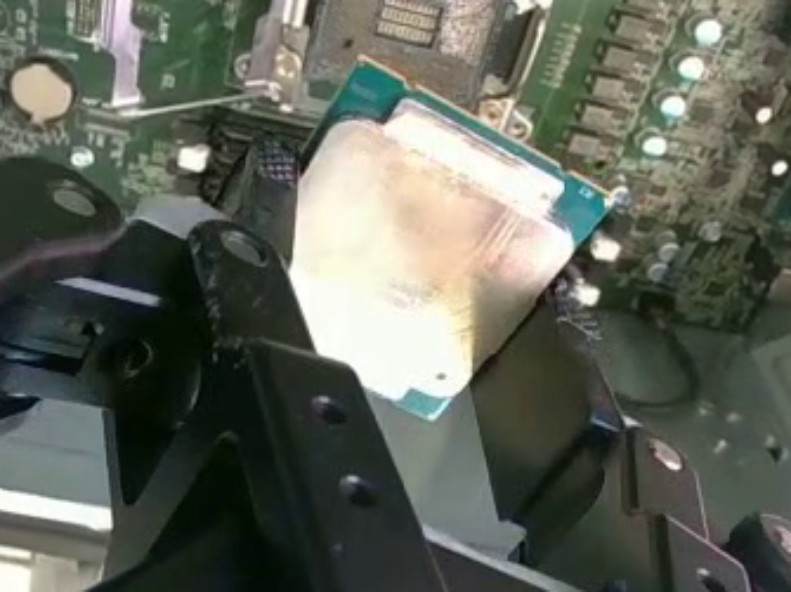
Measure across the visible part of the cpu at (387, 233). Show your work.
True span: about 4.3 cm
Endpoints: (298, 181), (528, 315)
Span in the image = sqrt((528 - 298)^2 + (315 - 181)^2) = 266 px
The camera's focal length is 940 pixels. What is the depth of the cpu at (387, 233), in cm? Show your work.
Depth = focal length * true span / span in the image = 940 * 4.3 / 266 = 15.2 cm
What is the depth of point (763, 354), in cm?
31.3
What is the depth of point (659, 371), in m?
0.34
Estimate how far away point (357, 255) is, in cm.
14.3
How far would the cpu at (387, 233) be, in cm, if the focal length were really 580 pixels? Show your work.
Depth = focal length * true span / span in the image = 580 * 4.3 / 266 = 9.4 cm
